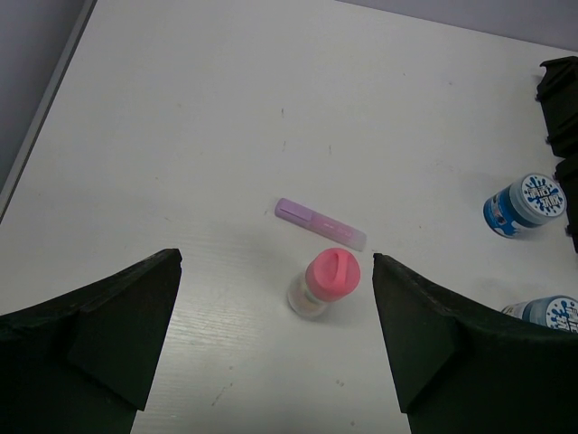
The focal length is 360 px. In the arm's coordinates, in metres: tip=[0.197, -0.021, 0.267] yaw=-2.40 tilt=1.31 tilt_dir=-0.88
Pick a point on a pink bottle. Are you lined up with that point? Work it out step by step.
Pink bottle: pixel (331, 276)
Going straight down, the gripper lands at: (241, 333)
Offset right in the image ≈ 0.064 m
Offset up in the image ≈ 0.030 m
Image right, in the arm's axes = (cos(yaw), sin(yaw)) = (cos(-2.40), sin(-2.40)) = (-0.737, -0.675)
Image up, in the arm's axes = (-sin(yaw), cos(yaw)) = (0.675, -0.737)
Move = offset right * image right + offset up * image up = 0.064 * (-0.737, -0.675) + 0.030 * (0.675, -0.737) = (-0.027, -0.065) m
Goal = tip + move = (0.197, -0.021) + (-0.027, -0.065) = (0.170, -0.086) m
Distance to move = sqrt((-0.027)^2 + (-0.065)^2) = 0.070 m
Lined up (within 0.02 m)? 0.070 >= 0.02, so no
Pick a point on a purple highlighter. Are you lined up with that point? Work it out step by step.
Purple highlighter: pixel (287, 210)
Going straight down, the gripper lands at: (241, 333)
Offset right in the image ≈ 0.047 m
Offset up in the image ≈ 0.143 m
Image right, in the arm's axes = (cos(yaw), sin(yaw)) = (cos(-2.40), sin(-2.40)) = (-0.737, -0.675)
Image up, in the arm's axes = (-sin(yaw), cos(yaw)) = (0.675, -0.737)
Move = offset right * image right + offset up * image up = 0.047 * (-0.737, -0.675) + 0.143 * (0.675, -0.737) = (0.062, -0.137) m
Goal = tip + move = (0.197, -0.021) + (0.062, -0.137) = (0.259, -0.158) m
Distance to move = sqrt(0.062^2 + (-0.137)^2) = 0.150 m
Lined up (within 0.02 m)? 0.150 >= 0.02, so no
